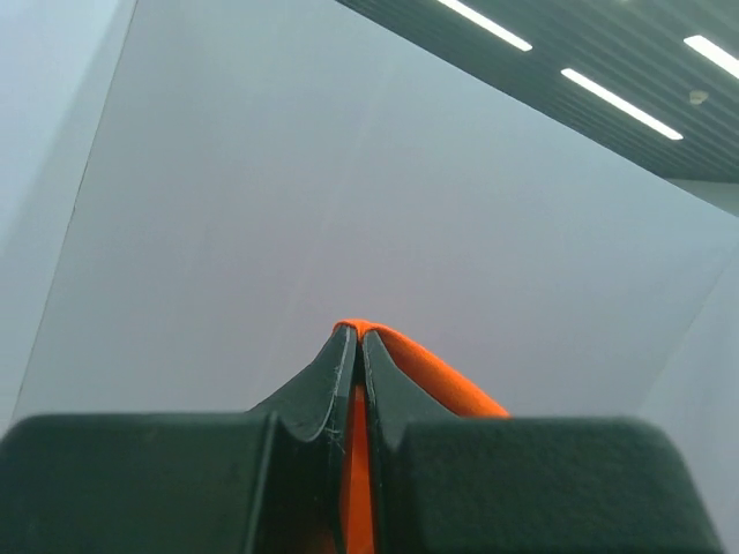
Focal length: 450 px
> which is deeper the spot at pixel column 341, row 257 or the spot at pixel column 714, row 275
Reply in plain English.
My answer is the spot at pixel column 714, row 275.
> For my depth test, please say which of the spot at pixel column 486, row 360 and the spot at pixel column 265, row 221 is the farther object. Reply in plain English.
The spot at pixel column 486, row 360 is the more distant one.
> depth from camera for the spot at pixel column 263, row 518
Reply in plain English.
Looks like 3.1 cm.
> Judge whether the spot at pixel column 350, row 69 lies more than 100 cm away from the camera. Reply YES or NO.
NO
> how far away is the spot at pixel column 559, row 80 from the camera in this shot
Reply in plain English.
218.8 cm or so.
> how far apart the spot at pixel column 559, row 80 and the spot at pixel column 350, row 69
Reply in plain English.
Roughly 186.9 cm.
